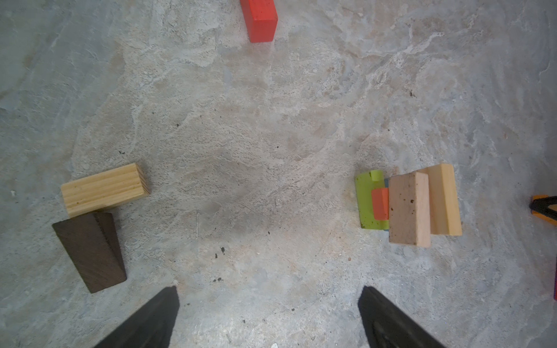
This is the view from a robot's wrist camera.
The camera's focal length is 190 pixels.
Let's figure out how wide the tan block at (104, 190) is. 3.0 centimetres
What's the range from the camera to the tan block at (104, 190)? 17.2 centimetres
